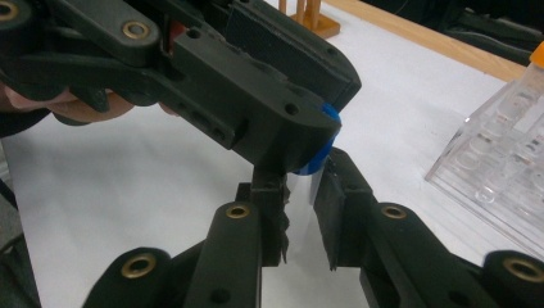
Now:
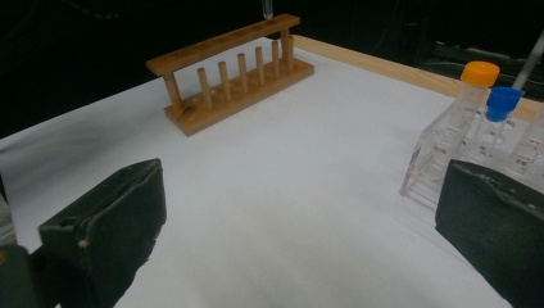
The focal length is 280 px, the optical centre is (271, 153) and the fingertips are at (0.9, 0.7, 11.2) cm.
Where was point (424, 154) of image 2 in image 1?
[462, 140]
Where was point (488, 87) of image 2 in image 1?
out of view
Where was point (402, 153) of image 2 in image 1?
[430, 134]
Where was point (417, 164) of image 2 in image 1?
[452, 151]
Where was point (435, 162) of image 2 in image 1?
[471, 150]
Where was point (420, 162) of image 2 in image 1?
[455, 148]
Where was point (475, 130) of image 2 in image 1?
[533, 122]
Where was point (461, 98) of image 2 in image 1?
[519, 81]
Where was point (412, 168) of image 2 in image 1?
[446, 154]
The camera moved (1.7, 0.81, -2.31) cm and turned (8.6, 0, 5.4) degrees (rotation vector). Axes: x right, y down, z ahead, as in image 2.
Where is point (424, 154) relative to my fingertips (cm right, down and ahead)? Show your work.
Match in image 1: (462, 140)
Lens distortion: small
Corrected for the turn = (462, 140) rotated by (-8.6, 0, -5.4) degrees = (462, 164)
Parallax in x = 462 − 424 = 38 px
Pixels from centre = 462 − 271 = 191 px
Depth = (focal length × move right − pixels from centre × move ahead) / parallax = (280 × 1.7 − 191 × (-2.31)) / 38 = (476 − (-441.21)) / 38 = 917.21 / 38 = 24.1 cm
Right of the camera = (x − centre x) × depth / focal length = (424 − 271) × 24.1 / 280 = 13.2 cm
Down from the camera = (y − centre y) × depth / focal length = (154 − 153) × 24.1 / 280 = 0.1 cm
Offset = (right, down, depth) − fingertips = (13.2, 0.1, 24.1) − (0.9, 0.7, 11.2) = (12.3, -0.6, 12.9) cm
Would the fingertips close on that exact spot? no
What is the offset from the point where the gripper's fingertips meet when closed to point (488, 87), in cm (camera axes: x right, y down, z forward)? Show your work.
Match in image 1: out of view, so can't triangulate
Depth ≈ 20.1 cm
Right of the camera = (x − centre x) × depth / focal length = (488 − 271) × 20.1 / 280 = 15.6 cm
Down from the camera = (y − centre y) × depth / focal length = (87 − 153) × 20.1 / 280 = -4.7 cm
Offset = (right, down, depth) − fingertips = (15.6, -4.7, 20.1) − (0.9, 0.7, 11.2) = (14.7, -5.4, 8.9) cm
Would the fingertips close on that exact spot? no
